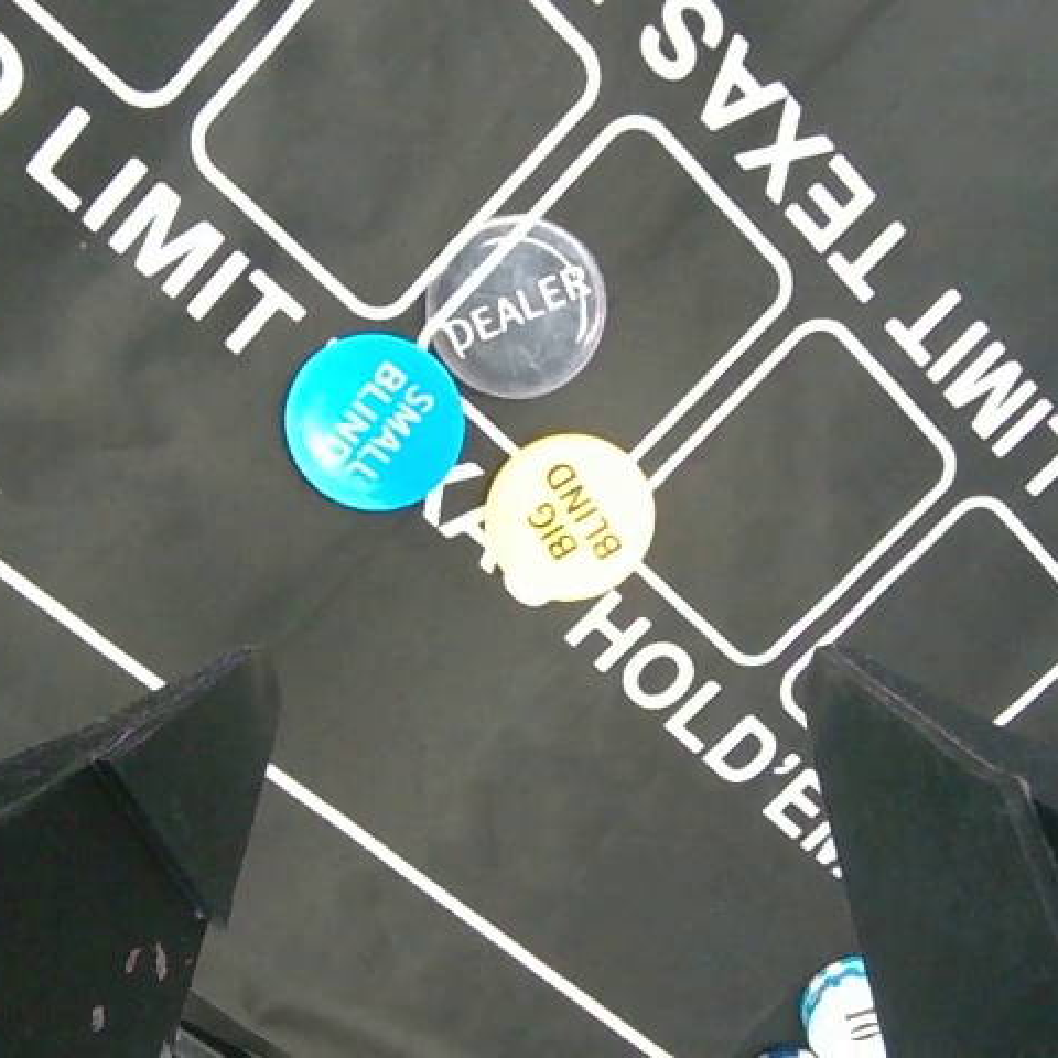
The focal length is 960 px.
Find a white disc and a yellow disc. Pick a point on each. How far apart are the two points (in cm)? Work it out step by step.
White disc: at (514, 309), depth ≈ 26.7 cm
Yellow disc: at (569, 512), depth ≈ 28.3 cm
Difference in the image plane ≈ 5.8 cm
Depth difference = 28.3 - 26.7 = 1.6 cm
Total distance = sqrt(difference in the image plane^2 + depth difference^2) = sqrt(5.8^2 + 1.6^2) = 6.0 cm
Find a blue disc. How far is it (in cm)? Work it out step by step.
Position in the image: (373, 419)
Edges: (309, 358), (437, 485)
Apparent size = sqrt((437 - 309)^2 + (485 - 358)^2) = 180 px
Real size ≈ 5.0 cm
Distance = focal length * real size / apparent size = 960 * 5.0 / 180 = 26.7 cm
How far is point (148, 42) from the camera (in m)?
0.242
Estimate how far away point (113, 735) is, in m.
0.108
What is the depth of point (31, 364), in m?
0.260
